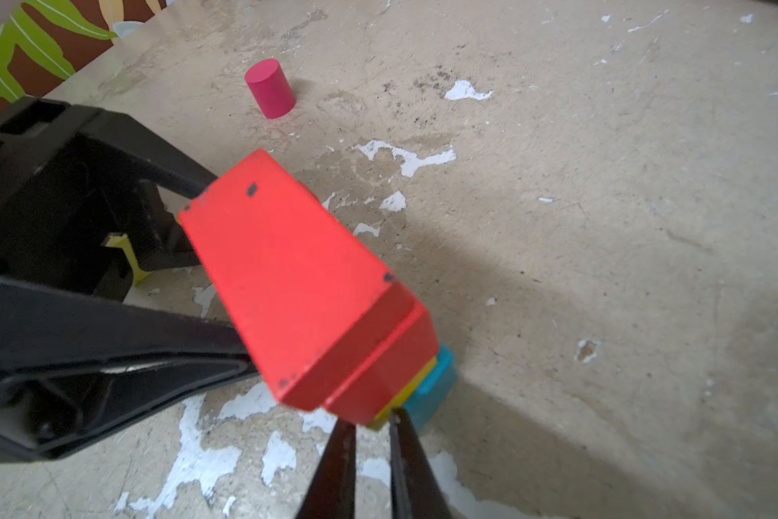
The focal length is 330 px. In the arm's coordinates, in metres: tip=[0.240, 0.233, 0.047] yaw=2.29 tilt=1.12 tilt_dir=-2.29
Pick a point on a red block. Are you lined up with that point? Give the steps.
Red block: pixel (320, 308)
Where the gripper would land, going straight down: (366, 428)
Offset right in the picture ~ 0.003 m
Offset up in the picture ~ 0.012 m
Picture right, in the arm's axes = (cos(yaw), sin(yaw)) = (cos(2.29), sin(2.29)) = (-0.659, 0.752)
Picture up, in the arm's axes = (-sin(yaw), cos(yaw)) = (-0.752, -0.659)
Move = offset right * picture right + offset up * picture up = 0.003 * (-0.659, 0.752) + 0.012 * (-0.752, -0.659) = (-0.011, -0.006) m
Goal = tip + move = (0.240, 0.233) + (-0.011, -0.006) = (0.229, 0.227) m
Distance to move = sqrt((-0.011)**2 + (-0.006)**2) = 0.013 m
Lined up (within 0.02 m)? 0.013 < 0.02, so yes
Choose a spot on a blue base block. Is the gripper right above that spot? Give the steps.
Blue base block: pixel (426, 398)
Where the gripper would land, going straight down: (366, 428)
Offset right in the picture ~ 0.016 m
Offset up in the picture ~ 0.010 m
Picture right, in the arm's axes = (cos(yaw), sin(yaw)) = (cos(2.29), sin(2.29)) = (-0.659, 0.752)
Picture up, in the arm's axes = (-sin(yaw), cos(yaw)) = (-0.752, -0.659)
Move = offset right * picture right + offset up * picture up = 0.016 * (-0.659, 0.752) + 0.010 * (-0.752, -0.659) = (-0.018, 0.005) m
Goal = tip + move = (0.240, 0.233) + (-0.018, 0.005) = (0.222, 0.238) m
Distance to move = sqrt((-0.018)**2 + 0.005**2) = 0.019 m
Lined up (within 0.02 m)? 0.019 < 0.02, so yes
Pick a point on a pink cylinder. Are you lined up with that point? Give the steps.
Pink cylinder: pixel (266, 79)
Where the gripper would land, going straight down: (366, 428)
Offset right in the picture ~ -0.079 m
Offset up in the picture ~ 0.222 m
Picture right, in the arm's axes = (cos(yaw), sin(yaw)) = (cos(2.29), sin(2.29)) = (-0.659, 0.752)
Picture up, in the arm's axes = (-sin(yaw), cos(yaw)) = (-0.752, -0.659)
Move = offset right * picture right + offset up * picture up = -0.079 * (-0.659, 0.752) + 0.222 * (-0.752, -0.659) = (-0.115, -0.206) m
Goal = tip + move = (0.240, 0.233) + (-0.115, -0.206) = (0.125, 0.027) m
Distance to move = sqrt((-0.115)**2 + (-0.206)**2) = 0.236 m
Lined up (within 0.02 m)? 0.236 >= 0.02, so no
